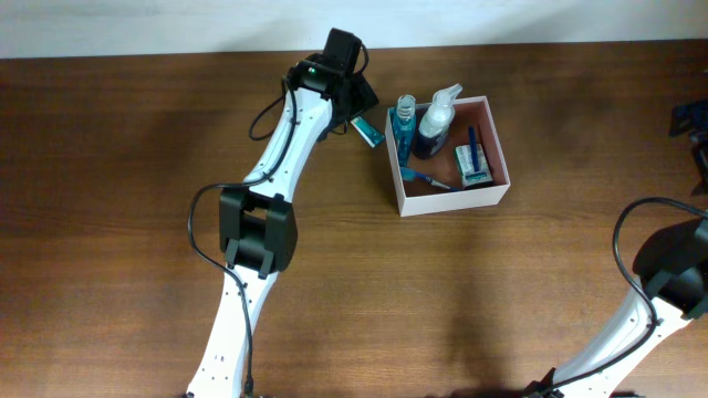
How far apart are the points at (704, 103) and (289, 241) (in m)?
0.636
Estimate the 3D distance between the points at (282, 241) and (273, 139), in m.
0.138
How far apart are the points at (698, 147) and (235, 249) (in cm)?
65.9
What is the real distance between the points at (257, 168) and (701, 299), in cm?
54.2
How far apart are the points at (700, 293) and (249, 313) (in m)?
0.540
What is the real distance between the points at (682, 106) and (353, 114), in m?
0.511
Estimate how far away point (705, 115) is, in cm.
71.4
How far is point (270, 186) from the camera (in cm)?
63.9
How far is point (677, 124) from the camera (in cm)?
76.5
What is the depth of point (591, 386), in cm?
65.2
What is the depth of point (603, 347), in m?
0.633
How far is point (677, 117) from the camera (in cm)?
74.4
